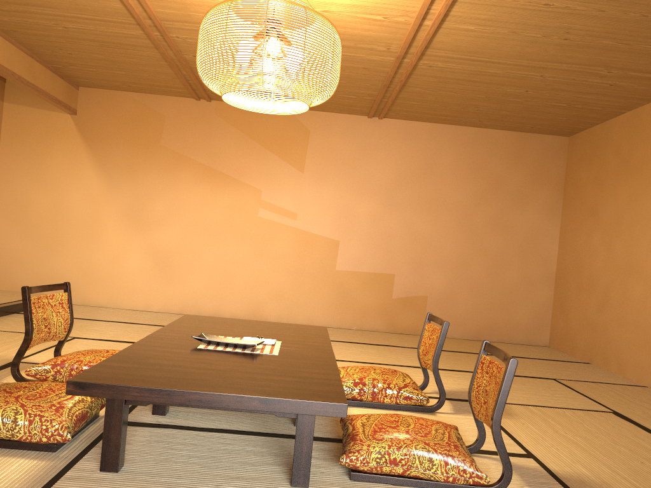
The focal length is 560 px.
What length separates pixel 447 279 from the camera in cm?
665

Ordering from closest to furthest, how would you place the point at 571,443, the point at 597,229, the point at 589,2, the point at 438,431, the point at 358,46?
the point at 438,431 → the point at 571,443 → the point at 589,2 → the point at 358,46 → the point at 597,229

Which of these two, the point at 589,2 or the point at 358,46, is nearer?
the point at 589,2

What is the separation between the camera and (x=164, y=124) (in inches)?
256

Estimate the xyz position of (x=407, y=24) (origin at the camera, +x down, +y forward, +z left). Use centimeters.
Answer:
(-159, 389, -57)

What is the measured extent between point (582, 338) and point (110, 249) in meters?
5.30

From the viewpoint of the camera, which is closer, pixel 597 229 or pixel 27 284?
pixel 597 229

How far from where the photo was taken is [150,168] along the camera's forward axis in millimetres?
6506

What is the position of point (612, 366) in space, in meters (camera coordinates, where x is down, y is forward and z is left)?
(1.05, 5.31, -2.70)

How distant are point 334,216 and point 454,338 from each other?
2012 millimetres

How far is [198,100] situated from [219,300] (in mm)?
2330

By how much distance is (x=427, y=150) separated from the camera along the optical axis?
662 cm

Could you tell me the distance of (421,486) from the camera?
221 cm

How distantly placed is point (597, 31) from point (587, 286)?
3.01m

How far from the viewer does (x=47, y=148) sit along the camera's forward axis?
6462mm

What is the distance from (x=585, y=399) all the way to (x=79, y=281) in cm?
535

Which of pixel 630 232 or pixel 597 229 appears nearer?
pixel 630 232

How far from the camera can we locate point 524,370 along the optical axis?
498 cm

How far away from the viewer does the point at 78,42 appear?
194 inches

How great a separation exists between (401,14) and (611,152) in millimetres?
3126

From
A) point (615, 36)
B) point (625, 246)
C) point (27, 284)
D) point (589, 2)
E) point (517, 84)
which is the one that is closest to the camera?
point (589, 2)

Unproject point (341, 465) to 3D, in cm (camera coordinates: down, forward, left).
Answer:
(89, 237, -7)

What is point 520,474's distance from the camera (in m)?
2.46
